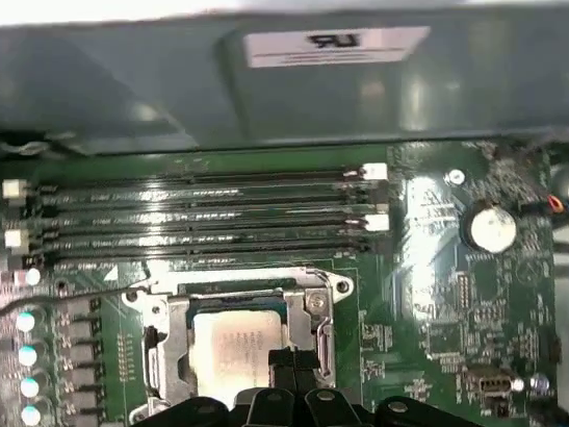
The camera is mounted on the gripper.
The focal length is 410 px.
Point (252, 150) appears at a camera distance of eighteen centimetres.
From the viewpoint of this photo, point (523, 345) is nineteen centimetres away.
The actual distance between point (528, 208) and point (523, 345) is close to six centimetres.
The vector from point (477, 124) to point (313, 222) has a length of eight centimetres.
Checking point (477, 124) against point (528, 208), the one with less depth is point (477, 124).
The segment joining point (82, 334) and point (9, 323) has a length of four centimetres.
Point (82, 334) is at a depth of eighteen centimetres.
